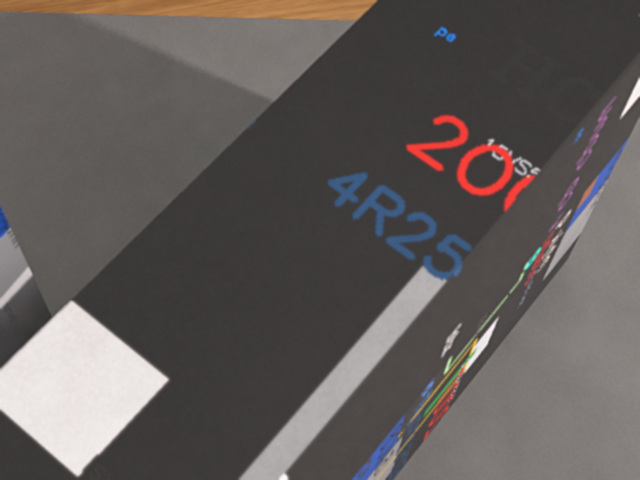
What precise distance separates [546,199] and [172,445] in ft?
0.392

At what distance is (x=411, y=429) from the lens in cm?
33.8

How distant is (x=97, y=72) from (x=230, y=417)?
0.905ft

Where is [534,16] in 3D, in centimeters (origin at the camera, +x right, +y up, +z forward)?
(5.3, 5.5, 27.1)

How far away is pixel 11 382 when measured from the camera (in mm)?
222

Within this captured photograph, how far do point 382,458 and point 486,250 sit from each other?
0.318 feet

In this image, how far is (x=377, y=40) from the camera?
266 mm

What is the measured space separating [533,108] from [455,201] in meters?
0.033

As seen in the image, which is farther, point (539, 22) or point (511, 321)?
point (511, 321)

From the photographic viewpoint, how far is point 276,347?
0.746 feet

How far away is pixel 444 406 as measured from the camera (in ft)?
1.238

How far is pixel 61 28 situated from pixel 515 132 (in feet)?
0.911

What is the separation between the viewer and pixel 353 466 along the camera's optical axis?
0.282m

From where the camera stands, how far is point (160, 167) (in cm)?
44.1

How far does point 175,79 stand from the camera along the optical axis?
46.2cm

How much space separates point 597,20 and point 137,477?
15.6 cm

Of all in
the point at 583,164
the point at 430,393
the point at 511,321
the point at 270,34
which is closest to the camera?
the point at 583,164

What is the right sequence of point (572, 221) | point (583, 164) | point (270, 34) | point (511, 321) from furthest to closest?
1. point (270, 34)
2. point (511, 321)
3. point (572, 221)
4. point (583, 164)

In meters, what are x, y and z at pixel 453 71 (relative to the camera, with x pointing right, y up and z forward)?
(0.032, 0.040, 0.262)

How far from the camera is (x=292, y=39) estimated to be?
474 millimetres

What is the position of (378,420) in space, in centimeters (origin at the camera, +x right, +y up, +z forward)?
(1.4, -4.5, 27.0)

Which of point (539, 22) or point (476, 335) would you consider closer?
point (539, 22)

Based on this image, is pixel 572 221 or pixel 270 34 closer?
pixel 572 221
